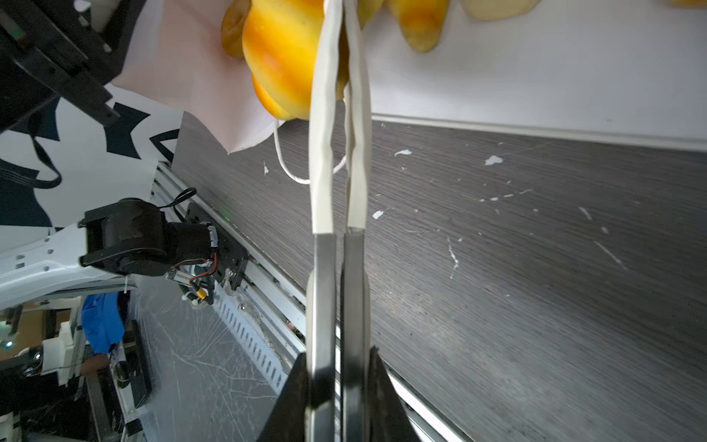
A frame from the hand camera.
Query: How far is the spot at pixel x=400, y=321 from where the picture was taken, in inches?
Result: It's 9.0 inches away.
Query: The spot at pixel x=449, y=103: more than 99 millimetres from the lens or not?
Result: yes
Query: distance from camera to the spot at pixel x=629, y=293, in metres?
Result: Roughly 0.149 metres from the viewpoint.
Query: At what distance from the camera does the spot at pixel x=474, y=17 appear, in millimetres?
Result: About 196 millimetres from the camera.
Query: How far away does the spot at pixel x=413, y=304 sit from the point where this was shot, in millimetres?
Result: Its depth is about 223 millimetres.
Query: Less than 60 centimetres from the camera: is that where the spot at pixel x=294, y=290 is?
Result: yes
